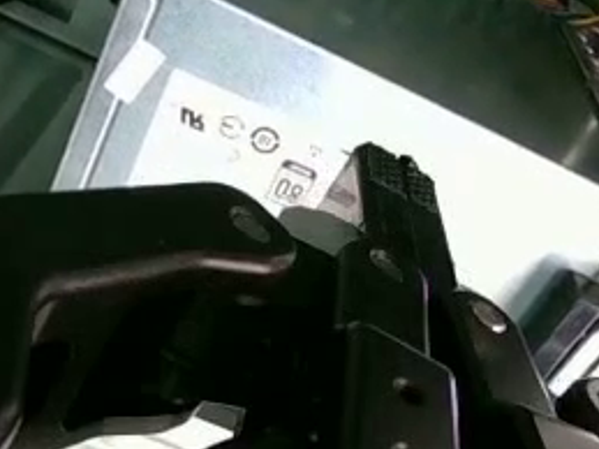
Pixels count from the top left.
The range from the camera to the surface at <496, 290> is 0.23 m.
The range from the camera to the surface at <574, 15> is 0.31 m.
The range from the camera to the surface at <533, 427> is 0.10 m.
